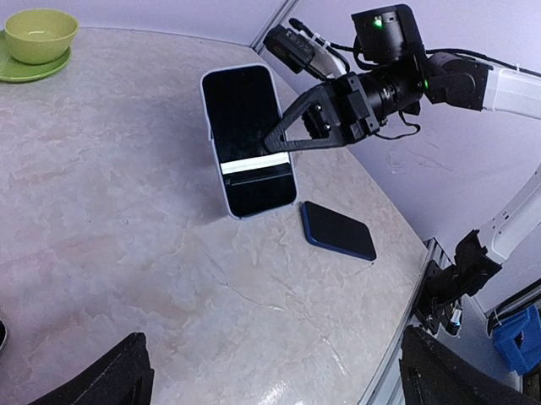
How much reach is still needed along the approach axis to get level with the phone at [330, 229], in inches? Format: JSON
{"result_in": 11.8}
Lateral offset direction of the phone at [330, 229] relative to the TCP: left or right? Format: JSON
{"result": "right"}
